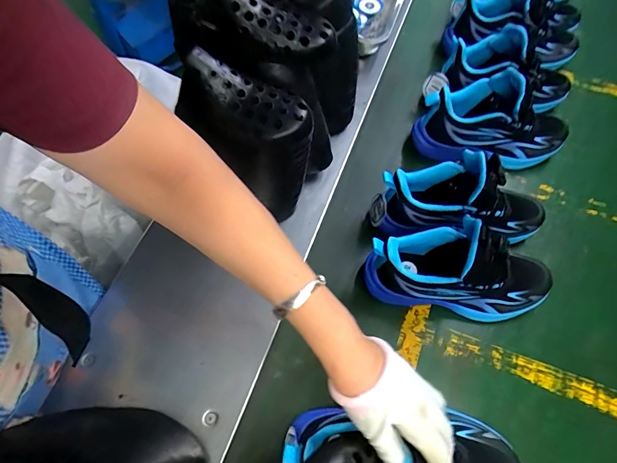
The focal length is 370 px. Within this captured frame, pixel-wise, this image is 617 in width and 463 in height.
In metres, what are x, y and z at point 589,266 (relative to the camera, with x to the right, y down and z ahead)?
(0.426, 0.053, 0.554)

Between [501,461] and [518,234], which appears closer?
[501,461]

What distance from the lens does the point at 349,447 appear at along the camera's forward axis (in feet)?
1.034

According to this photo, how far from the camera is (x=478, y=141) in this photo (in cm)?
59.3

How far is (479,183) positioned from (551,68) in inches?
19.07

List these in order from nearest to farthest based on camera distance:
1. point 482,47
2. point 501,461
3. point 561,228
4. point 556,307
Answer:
point 501,461 < point 556,307 < point 561,228 < point 482,47

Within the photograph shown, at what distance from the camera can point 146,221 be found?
74.7 centimetres

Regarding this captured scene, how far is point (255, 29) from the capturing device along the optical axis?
39.6 cm

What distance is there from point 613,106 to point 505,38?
310 mm

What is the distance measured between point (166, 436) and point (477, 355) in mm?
401

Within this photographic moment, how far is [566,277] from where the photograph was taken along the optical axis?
0.543 m

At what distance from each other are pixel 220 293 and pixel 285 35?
34.9 cm

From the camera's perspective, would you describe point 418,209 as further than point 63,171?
No

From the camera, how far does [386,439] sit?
315 millimetres

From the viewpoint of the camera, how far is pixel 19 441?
315 millimetres

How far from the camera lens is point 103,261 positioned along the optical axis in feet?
2.382

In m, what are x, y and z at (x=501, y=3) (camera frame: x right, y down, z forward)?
(0.374, -0.442, 0.711)

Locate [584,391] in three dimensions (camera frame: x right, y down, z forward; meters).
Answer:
(0.363, 0.210, 0.481)

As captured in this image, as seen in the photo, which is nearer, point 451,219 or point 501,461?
point 501,461

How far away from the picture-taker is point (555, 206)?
60.7cm

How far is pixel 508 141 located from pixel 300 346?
46.3 cm

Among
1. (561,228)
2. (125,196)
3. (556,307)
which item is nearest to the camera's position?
(125,196)

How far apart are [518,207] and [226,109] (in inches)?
17.02
